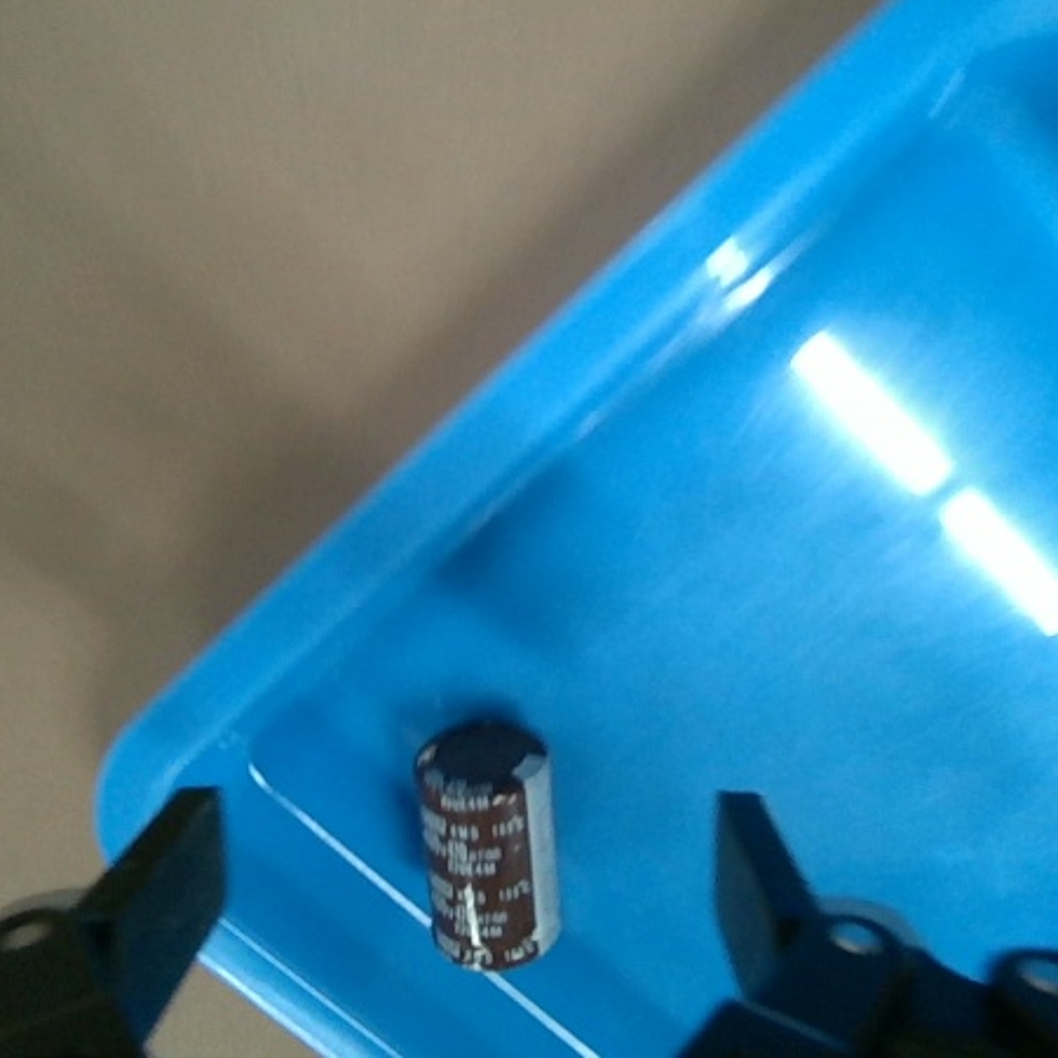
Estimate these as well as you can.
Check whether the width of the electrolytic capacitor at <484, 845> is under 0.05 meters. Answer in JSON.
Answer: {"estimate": true}
